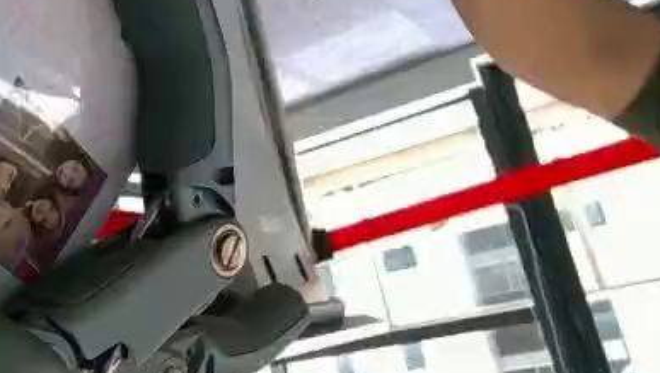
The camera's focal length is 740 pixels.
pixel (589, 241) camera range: 3.57 meters.
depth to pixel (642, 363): 3.44 meters.
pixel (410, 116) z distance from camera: 3.84 meters.
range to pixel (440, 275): 3.81 meters.
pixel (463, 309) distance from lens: 3.75 meters.
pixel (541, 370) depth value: 3.55 meters.
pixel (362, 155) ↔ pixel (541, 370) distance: 1.30 meters.
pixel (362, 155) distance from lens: 4.04 meters.
